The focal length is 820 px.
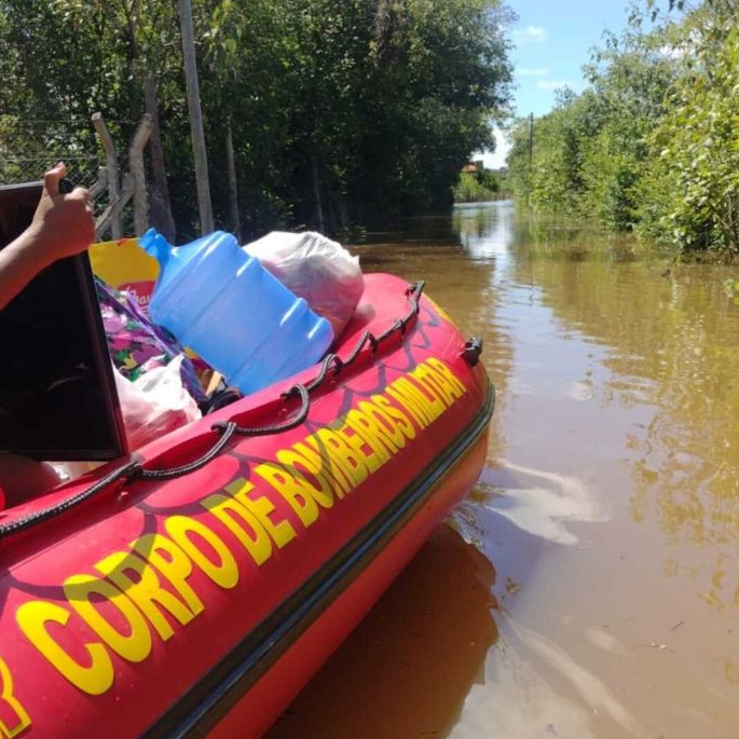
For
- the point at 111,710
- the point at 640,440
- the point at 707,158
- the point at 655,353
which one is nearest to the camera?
the point at 111,710

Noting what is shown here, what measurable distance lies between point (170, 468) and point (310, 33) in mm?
17598

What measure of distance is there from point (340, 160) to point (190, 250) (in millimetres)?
19329

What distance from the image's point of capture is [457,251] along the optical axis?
15.2 metres

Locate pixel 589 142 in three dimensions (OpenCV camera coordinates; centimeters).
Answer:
(718, -739, 2676)

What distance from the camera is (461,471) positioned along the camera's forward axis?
2984 millimetres

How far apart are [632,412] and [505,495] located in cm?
135

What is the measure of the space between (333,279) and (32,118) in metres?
10.1

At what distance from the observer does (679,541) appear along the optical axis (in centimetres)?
315

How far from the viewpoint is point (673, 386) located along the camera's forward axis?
16.8 feet

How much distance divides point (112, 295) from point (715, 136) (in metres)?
8.54

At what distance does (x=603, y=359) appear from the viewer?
5.92 m

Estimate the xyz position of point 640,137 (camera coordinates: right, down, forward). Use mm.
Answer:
(6231, -5337, 18858)

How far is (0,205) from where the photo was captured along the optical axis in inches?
73.2

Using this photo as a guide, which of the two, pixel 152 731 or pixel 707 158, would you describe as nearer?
pixel 152 731

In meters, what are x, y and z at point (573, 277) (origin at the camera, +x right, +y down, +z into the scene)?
(2.67, -1.20, 10.73)

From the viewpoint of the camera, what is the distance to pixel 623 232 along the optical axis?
1888cm

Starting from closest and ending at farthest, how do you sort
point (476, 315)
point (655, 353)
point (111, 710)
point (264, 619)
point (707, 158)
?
1. point (111, 710)
2. point (264, 619)
3. point (655, 353)
4. point (476, 315)
5. point (707, 158)

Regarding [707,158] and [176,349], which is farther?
[707,158]

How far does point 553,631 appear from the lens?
2.63 m

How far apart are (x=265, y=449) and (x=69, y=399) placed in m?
0.49

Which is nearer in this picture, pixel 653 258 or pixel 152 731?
pixel 152 731

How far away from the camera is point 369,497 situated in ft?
7.59
